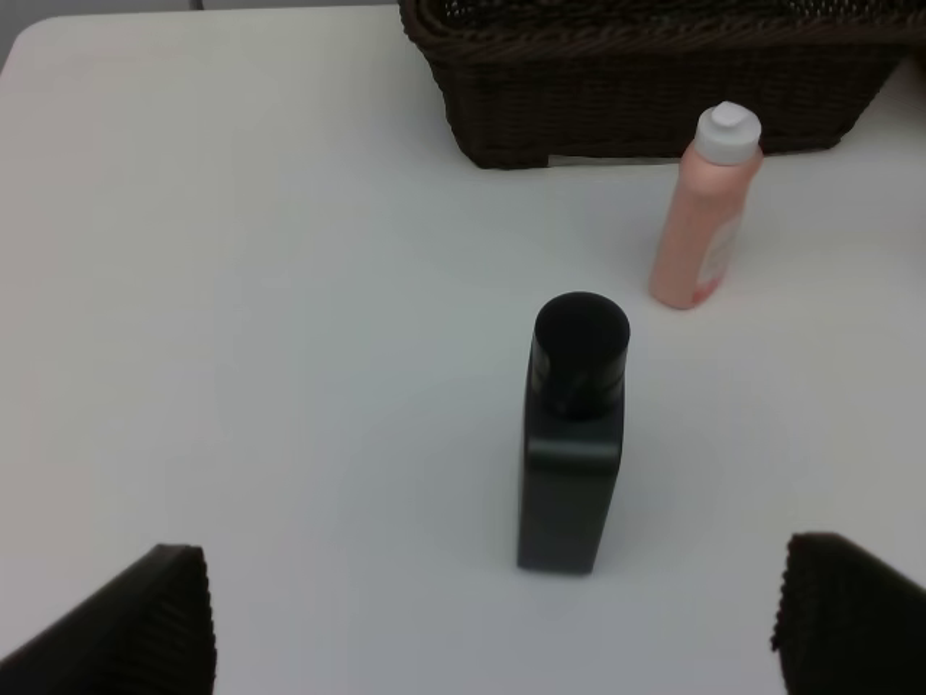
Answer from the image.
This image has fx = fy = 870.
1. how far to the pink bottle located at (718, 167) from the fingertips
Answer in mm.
303 millimetres
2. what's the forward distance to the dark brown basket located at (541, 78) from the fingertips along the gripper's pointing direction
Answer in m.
0.387 metres
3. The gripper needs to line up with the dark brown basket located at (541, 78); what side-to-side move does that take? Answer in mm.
right 37 millimetres
